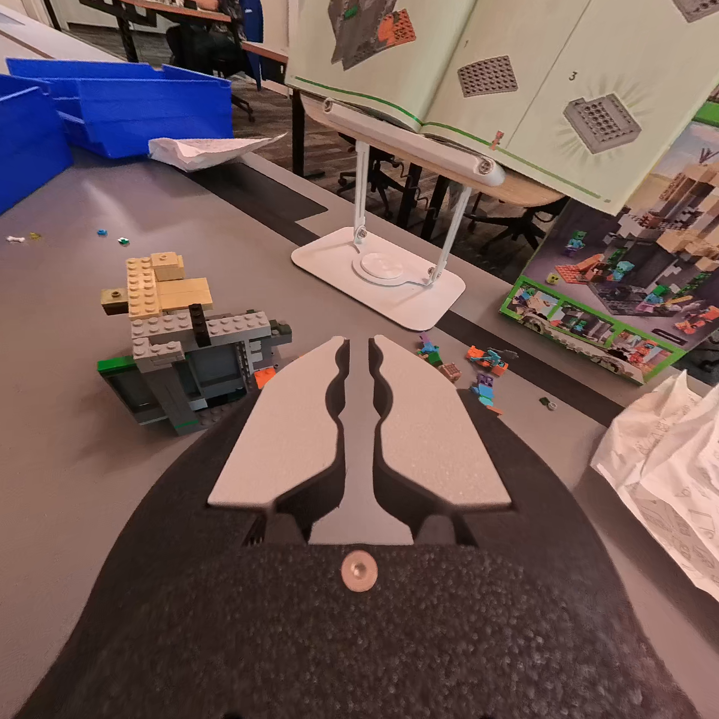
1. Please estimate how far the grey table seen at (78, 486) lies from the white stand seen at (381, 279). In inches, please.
I get 14.2 in.
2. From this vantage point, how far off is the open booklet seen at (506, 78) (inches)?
Its depth is about 9.6 in.
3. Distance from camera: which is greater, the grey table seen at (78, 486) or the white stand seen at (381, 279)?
The white stand is the farther one.
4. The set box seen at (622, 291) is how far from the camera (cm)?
The set box seen at (622, 291) sits about 33.5 cm away.
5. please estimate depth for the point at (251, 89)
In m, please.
4.383 m.
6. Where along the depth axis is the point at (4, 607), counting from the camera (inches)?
About 6.4 in.
